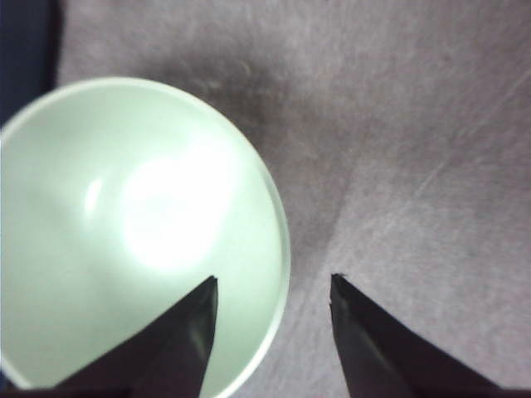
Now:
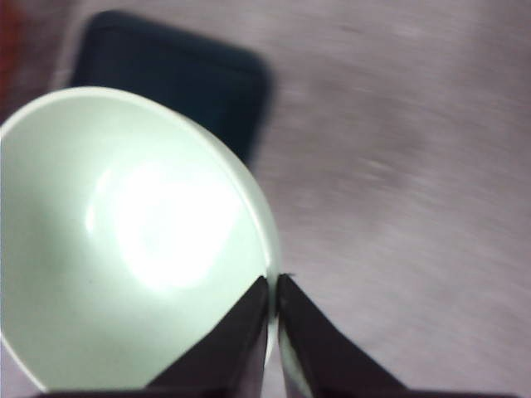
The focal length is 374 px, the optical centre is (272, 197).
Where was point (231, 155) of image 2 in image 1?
moved
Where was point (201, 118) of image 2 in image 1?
out of view
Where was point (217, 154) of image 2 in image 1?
moved
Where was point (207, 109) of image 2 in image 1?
out of view
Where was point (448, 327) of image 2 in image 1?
[322, 276]
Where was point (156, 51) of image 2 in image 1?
out of view
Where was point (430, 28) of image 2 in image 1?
out of view
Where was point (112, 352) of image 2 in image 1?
out of view
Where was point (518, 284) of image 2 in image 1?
[398, 197]
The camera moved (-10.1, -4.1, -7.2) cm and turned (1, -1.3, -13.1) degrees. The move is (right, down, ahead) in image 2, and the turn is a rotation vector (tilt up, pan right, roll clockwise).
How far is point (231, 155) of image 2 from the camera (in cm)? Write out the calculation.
Same point in image 1: it moved, so can't triangulate
Depth ≈ 13.2 cm
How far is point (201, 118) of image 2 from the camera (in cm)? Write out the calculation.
Same point in image 1: out of view, so can't triangulate
Depth ≈ 28.5 cm
